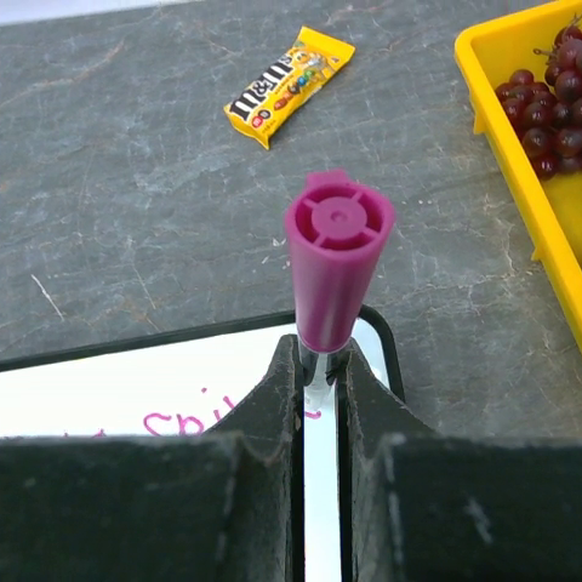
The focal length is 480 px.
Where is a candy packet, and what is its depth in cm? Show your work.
Position in the image: (289, 85)
Edges: (271, 65), (308, 100)
Span in the image = sqrt((308 - 271)^2 + (100 - 65)^2) = 51 px
Actual span ≈ 5.1 cm
Depth = focal length * actual span / span in the image = 480 * 5.1 / 51 = 48.0 cm
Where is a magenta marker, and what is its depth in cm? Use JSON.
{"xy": [335, 261], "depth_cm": 6.2}
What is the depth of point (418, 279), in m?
0.362
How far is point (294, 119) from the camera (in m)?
0.454
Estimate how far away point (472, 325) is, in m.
0.339
